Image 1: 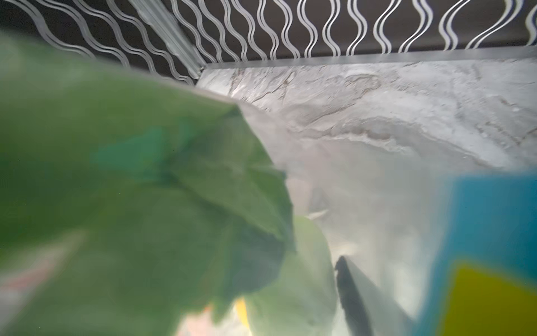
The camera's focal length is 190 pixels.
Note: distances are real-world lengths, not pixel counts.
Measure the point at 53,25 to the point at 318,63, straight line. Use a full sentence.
The direct distance between the point at 53,25 and the point at 318,63 works out to 0.466 metres.
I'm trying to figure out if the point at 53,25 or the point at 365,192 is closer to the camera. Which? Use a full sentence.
In this photo, of the point at 53,25 and the point at 365,192, the one closer to the camera is the point at 365,192.
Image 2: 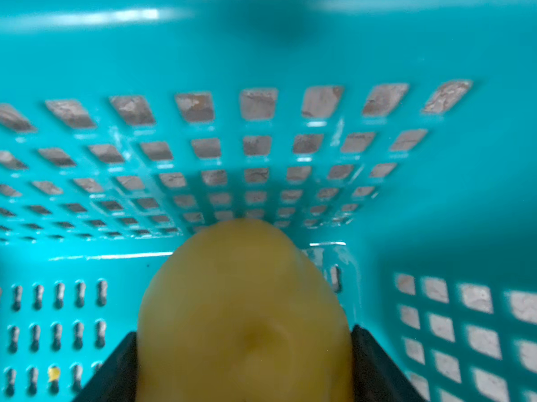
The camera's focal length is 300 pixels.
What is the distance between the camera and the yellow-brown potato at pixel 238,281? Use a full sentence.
The distance between the camera and the yellow-brown potato at pixel 238,281 comes out to 0.081 metres.
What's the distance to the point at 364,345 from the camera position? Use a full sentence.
The camera is separated from the point at 364,345 by 0.092 metres.
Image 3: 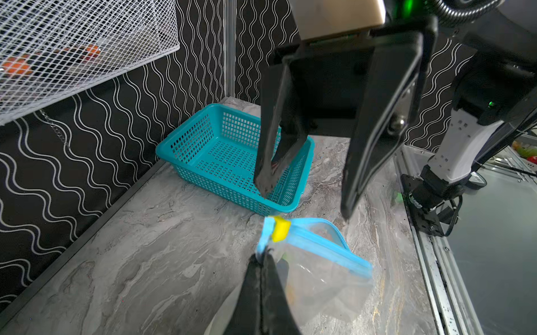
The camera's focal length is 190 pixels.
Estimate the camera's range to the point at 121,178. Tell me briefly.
The point at 121,178 sits 0.474 metres from the camera.
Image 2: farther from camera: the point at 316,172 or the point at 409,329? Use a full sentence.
Of the point at 316,172 and the point at 409,329, the more remote from the camera is the point at 409,329.
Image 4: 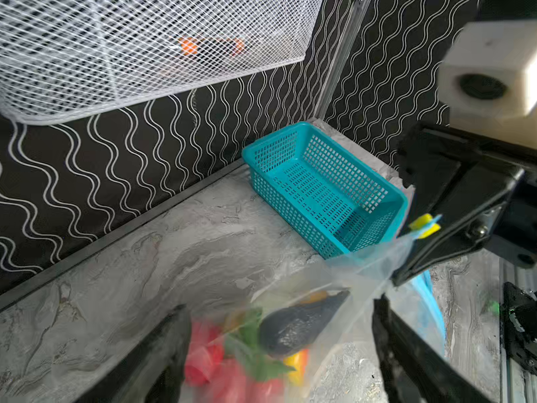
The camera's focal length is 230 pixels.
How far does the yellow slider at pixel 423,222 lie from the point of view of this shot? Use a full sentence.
Relative to the camera, the yellow slider at pixel 423,222 sits at a depth of 0.121 metres.
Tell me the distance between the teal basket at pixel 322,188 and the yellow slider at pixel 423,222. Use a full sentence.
From the teal basket at pixel 322,188 to the yellow slider at pixel 423,222 it is 0.526 metres.
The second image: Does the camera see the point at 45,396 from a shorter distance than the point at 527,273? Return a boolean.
false
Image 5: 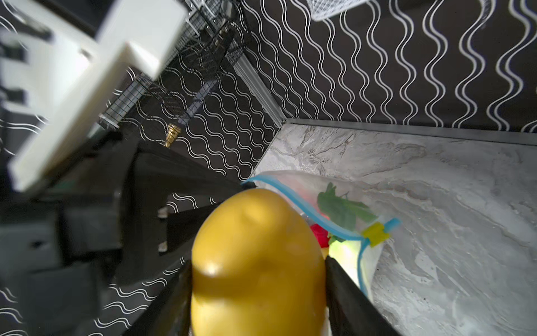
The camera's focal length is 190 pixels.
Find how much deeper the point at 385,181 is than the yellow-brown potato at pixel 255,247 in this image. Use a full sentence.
The additional distance from the camera to the point at 385,181, beyond the yellow-brown potato at pixel 255,247, is 0.297 metres.
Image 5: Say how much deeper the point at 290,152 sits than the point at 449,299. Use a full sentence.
The extra depth of the point at 290,152 over the point at 449,299 is 0.333 metres.
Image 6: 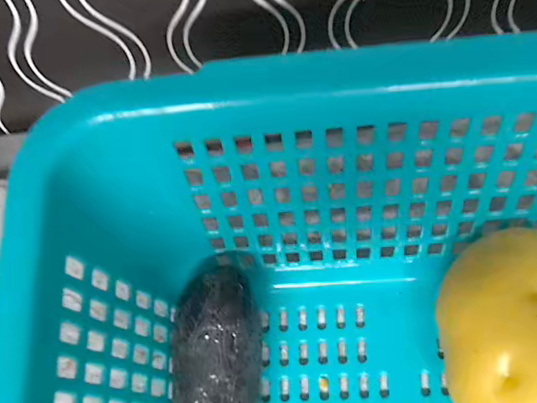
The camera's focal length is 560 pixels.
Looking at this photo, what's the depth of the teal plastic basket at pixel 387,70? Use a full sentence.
The range from the camera to the teal plastic basket at pixel 387,70 is 0.186 metres.
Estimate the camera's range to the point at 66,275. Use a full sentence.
From the look of it, the point at 66,275 is 0.188 metres from the camera.
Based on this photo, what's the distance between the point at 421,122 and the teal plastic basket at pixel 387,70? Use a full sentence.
The segment joining the point at 421,122 and the teal plastic basket at pixel 387,70 has a length of 0.020 metres.
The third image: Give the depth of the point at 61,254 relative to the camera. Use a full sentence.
The z-distance from the camera to the point at 61,254 is 0.381 metres.
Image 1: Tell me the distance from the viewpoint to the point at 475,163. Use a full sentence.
The photo places the point at 475,163 at a depth of 0.210 metres.
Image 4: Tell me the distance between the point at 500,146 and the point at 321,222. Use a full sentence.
Going straight from the point at 500,146 to the point at 321,222 covers 0.447 metres.
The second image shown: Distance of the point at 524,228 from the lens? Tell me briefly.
The point at 524,228 sits 0.076 metres from the camera.
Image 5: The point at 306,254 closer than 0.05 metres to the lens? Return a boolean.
false
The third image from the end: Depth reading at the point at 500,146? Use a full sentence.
The photo places the point at 500,146 at a depth of 0.127 metres.
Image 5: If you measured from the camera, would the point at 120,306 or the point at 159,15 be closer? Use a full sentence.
Looking at the point at 120,306 and the point at 159,15, what sits nearer the lens is the point at 159,15.
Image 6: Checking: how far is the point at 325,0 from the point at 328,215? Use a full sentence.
The Euclidean distance from the point at 325,0 to the point at 328,215 measures 0.110 metres.
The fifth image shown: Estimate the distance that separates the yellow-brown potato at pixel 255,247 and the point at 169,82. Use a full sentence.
From the yellow-brown potato at pixel 255,247 to the point at 169,82 it is 0.537 metres.
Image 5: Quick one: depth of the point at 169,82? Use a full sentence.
In camera coordinates, the point at 169,82 has a depth of 0.499 metres.
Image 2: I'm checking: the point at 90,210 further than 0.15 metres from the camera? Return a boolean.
false
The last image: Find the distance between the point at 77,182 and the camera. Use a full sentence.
Seen from the camera, the point at 77,182 lies at a depth of 0.196 metres.
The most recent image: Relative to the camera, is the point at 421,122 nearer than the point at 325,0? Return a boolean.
true
